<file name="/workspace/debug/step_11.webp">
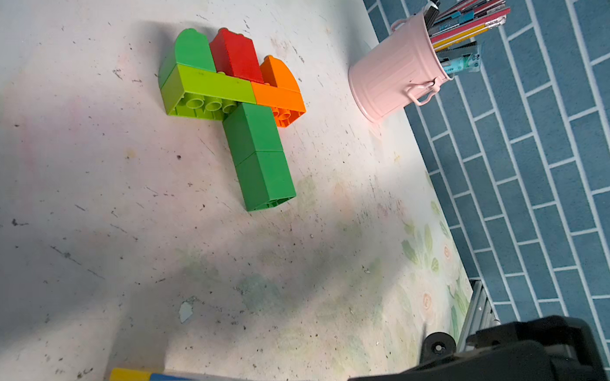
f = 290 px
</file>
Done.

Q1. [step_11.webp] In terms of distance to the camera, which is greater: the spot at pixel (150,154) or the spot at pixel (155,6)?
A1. The spot at pixel (155,6) is farther.

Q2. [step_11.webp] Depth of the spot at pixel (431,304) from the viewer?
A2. Estimated at 0.452 m.

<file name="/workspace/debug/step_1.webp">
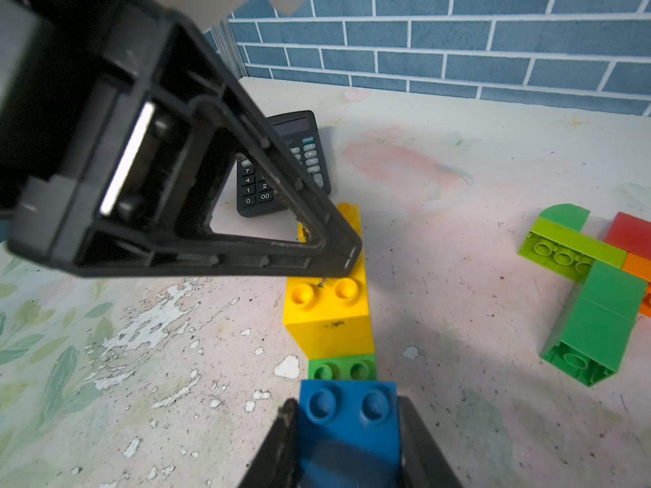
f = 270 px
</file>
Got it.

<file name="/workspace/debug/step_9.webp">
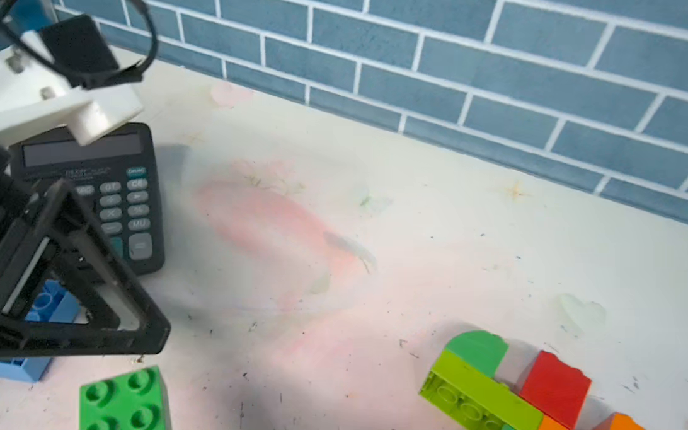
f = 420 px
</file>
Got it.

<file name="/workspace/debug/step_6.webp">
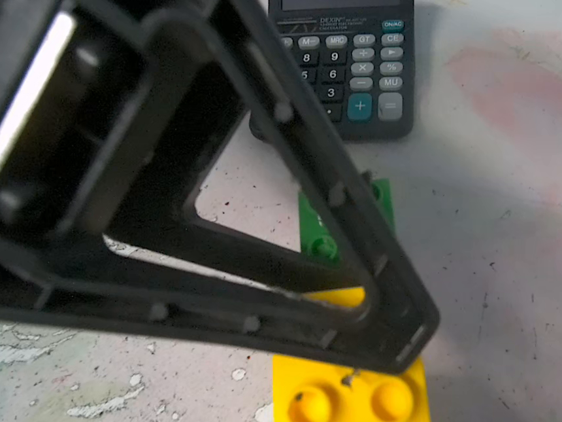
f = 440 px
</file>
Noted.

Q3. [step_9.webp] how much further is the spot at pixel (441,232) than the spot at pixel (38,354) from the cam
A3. 0.254 m, approximately.

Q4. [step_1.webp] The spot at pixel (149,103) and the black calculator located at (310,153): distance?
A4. ~0.324 m

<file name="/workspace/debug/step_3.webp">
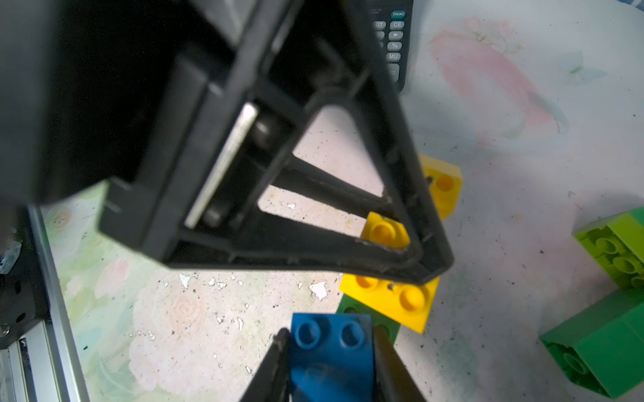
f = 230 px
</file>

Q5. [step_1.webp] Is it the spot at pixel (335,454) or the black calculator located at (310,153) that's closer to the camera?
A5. The closer one is the spot at pixel (335,454).

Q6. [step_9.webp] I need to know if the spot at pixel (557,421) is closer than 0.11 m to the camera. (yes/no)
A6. No

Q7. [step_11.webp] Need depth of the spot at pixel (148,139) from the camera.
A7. Estimated at 0.214 m.

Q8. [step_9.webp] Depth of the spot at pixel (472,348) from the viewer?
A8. The depth is 0.276 m.

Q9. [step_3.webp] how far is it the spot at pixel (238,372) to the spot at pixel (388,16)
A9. Just about 0.405 m.

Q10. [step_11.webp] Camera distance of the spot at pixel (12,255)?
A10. Approximately 0.144 m.

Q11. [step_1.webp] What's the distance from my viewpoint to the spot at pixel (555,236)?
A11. Maybe 0.219 m.

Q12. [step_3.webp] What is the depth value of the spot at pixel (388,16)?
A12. I'd say 0.287 m.

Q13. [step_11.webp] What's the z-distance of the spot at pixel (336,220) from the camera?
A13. Depth: 0.341 m.

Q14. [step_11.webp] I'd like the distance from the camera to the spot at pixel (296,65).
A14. It's 0.374 m away.

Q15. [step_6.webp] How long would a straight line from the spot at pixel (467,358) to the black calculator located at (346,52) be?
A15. About 0.238 m, straight-line.

